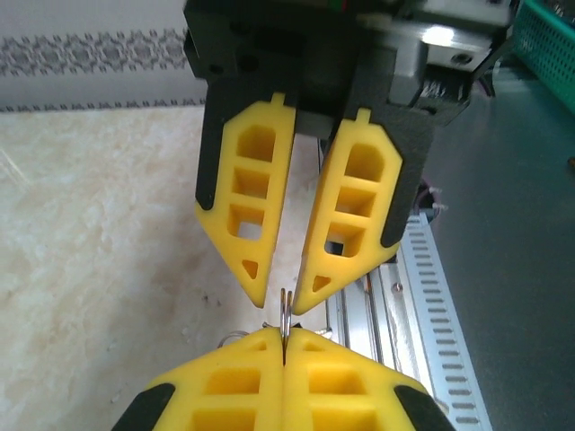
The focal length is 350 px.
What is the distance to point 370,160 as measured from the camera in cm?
10.5

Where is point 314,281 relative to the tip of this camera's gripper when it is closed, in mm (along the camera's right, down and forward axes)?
(10, -15, 17)

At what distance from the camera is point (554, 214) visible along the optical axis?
42.8 centimetres

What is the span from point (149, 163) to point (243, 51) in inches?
18.59

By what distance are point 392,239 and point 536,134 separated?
568 mm

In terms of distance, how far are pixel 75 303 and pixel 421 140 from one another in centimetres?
40.8

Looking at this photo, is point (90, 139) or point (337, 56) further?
point (90, 139)

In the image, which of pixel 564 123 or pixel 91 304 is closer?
pixel 91 304

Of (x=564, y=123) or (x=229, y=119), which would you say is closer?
(x=229, y=119)

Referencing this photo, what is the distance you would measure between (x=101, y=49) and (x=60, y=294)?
0.468m

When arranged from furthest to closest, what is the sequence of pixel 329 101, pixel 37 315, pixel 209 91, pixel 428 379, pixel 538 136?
1. pixel 538 136
2. pixel 37 315
3. pixel 428 379
4. pixel 329 101
5. pixel 209 91

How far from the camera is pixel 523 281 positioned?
0.371m

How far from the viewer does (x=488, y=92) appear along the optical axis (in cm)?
60.3

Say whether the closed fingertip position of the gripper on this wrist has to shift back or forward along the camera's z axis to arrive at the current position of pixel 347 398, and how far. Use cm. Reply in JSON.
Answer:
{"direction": "back", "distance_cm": 3.3}

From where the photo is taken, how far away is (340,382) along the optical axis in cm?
7.4

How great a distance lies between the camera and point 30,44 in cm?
63.6

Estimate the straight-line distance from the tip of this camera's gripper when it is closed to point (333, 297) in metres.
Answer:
0.289

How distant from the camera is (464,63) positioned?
0.366 feet

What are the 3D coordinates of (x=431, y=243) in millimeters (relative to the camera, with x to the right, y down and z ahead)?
(175, 29, 410)

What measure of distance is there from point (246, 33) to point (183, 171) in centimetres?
43.5

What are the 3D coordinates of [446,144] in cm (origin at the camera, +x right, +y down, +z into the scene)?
(24.7, -11.1, 52.5)

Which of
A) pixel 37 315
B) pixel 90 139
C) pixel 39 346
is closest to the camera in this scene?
pixel 39 346

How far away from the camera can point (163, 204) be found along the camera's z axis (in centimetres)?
47.8

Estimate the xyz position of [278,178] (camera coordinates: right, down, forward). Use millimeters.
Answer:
(-1, -12, 104)

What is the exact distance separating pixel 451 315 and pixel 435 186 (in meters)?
0.187

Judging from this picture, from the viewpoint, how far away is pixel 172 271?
0.406 meters

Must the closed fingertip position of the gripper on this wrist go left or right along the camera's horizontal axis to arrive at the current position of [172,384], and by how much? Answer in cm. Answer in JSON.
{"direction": "left", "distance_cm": 2.1}
